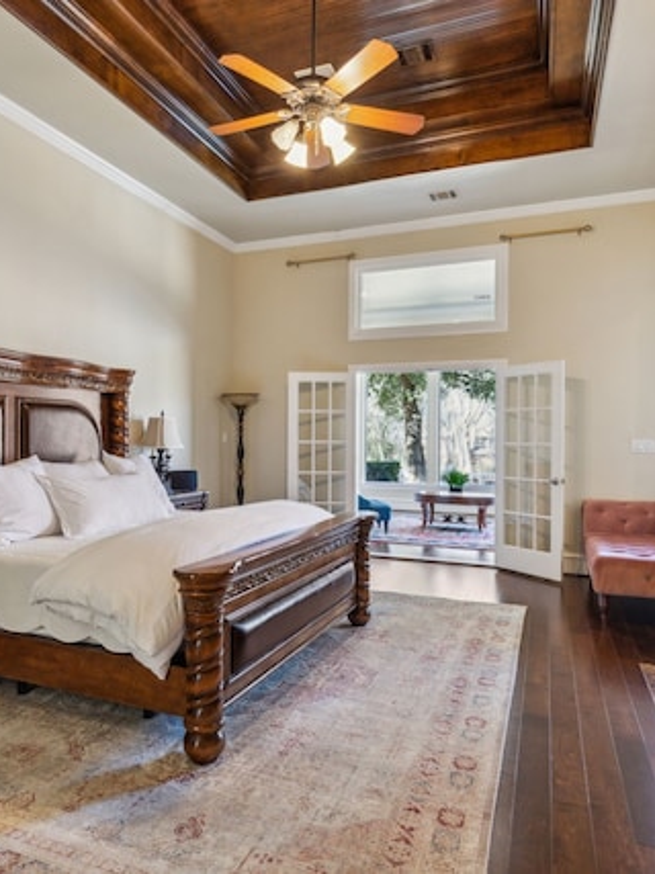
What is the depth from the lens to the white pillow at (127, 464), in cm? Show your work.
Edges: (102, 462), (153, 465)
Real span across the view ≈ 36.2 cm
Span in the image = sqrt((153 - 102)^2 + (465 - 462)^2) = 51 px
Focal length ≈ 610 px
Depth = focal length * real span / span in the image = 610 * 36.2 / 51 = 433.0 cm
